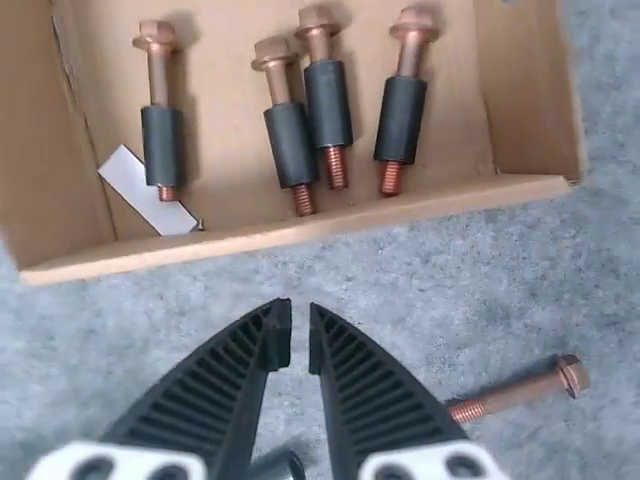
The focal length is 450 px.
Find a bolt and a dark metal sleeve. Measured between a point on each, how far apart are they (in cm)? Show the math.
Bolt: at (570, 375), depth ~ 20.2 cm
Dark metal sleeve: at (405, 92), depth ~ 18.9 cm
Difference in the image plane ~ 14.4 cm
Depth difference = 20.2 - 18.9 = 1.3 cm
Total distance = sqrt(difference in the image plane**2 + depth difference**2) = sqrt(14.4**2 + 1.3**2) = 14.5 cm
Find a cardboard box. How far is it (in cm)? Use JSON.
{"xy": [501, 139], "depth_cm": 19.2}
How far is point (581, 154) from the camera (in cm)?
14.0
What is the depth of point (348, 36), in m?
0.20
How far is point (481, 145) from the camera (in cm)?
20.4
